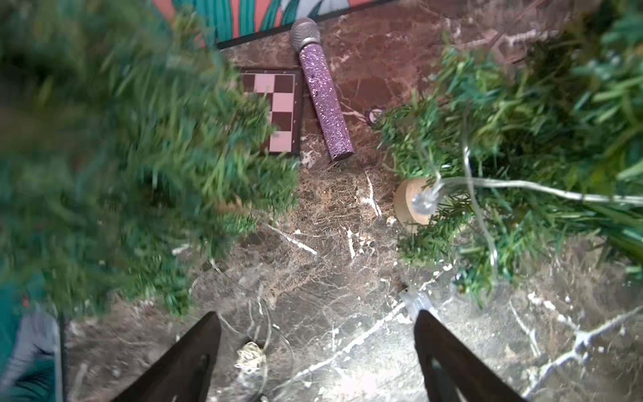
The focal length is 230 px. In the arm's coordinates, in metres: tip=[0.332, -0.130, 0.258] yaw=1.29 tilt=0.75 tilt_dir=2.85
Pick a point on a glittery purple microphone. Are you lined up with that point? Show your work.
Glittery purple microphone: at (304, 31)
Going straight down, the gripper lands at: (316, 281)
Gap right in the picture ≈ -0.015 m
Gap up in the picture ≈ 0.368 m
Picture right, in the arm's axes = (cos(yaw), sin(yaw)) = (cos(1.29), sin(1.29)) = (0.277, 0.961)
Picture up, in the arm's axes = (-sin(yaw), cos(yaw)) = (-0.961, 0.277)
Move = gap right · picture right + gap up · picture up = -0.015 · (0.277, 0.961) + 0.368 · (-0.961, 0.277) = (-0.358, 0.088) m
New position = tip + move = (0.332, -0.130) + (-0.358, 0.088) = (-0.026, -0.042) m
Length of the move = √((-0.358)² + 0.088²) = 0.369 m
Lined up (within 0.02 m)? 0.369 ≥ 0.02, so no
